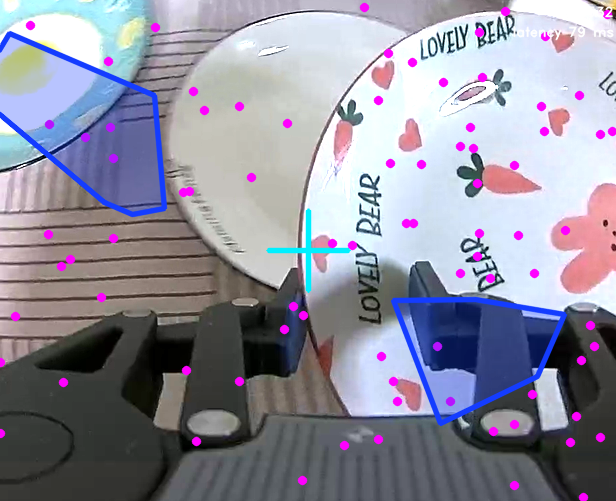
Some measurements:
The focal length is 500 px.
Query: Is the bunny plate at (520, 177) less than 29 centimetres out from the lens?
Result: yes
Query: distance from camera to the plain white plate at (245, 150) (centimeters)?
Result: 28.1 centimetres
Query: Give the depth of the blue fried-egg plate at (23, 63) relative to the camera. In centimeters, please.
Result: 30.5 centimetres
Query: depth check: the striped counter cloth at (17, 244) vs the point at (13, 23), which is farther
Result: the point at (13, 23)
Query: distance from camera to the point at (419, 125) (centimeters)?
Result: 17.3 centimetres
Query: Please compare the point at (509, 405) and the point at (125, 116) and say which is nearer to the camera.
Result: the point at (509, 405)
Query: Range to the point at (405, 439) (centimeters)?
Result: 6.3 centimetres
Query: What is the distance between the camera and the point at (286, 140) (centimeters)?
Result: 29.0 centimetres
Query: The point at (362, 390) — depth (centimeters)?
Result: 13.8 centimetres
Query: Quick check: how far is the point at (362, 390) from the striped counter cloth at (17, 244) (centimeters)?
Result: 22.6 centimetres
